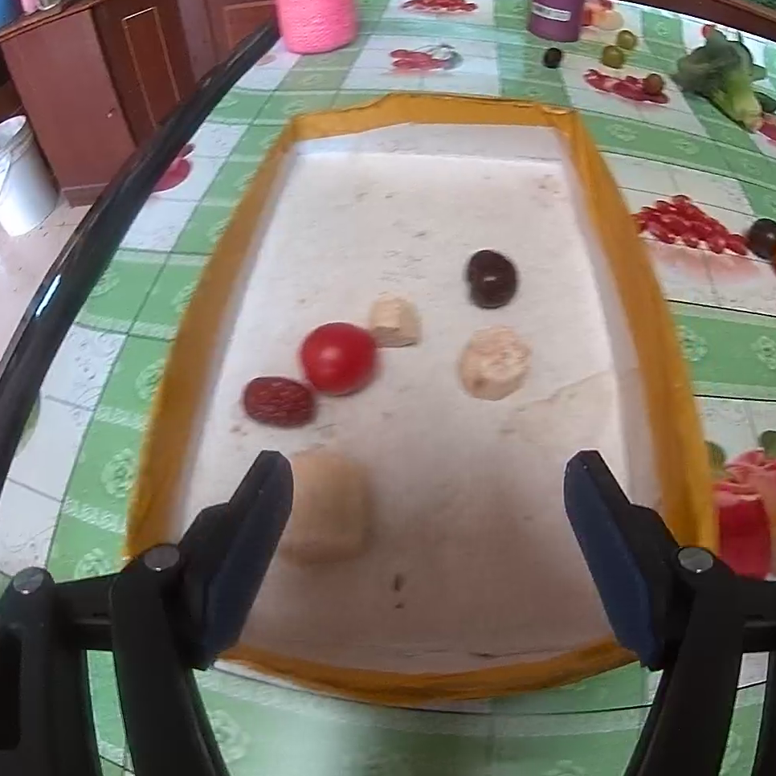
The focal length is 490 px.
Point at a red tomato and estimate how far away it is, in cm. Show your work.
Location: (337, 353)
Edges: (300, 358), (375, 358)
Size in the image = 375 - 300 = 75 px
True size ≈ 3.1 cm
Depth = focal length * true size / size in the image = 490 * 3.1 / 75 = 20.3 cm
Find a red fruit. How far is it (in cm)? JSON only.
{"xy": [271, 401], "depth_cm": 18.7}
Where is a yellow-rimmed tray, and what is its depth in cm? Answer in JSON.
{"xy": [471, 593], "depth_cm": 15.7}
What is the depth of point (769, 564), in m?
0.160
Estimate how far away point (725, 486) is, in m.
0.182
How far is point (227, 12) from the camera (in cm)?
107.7
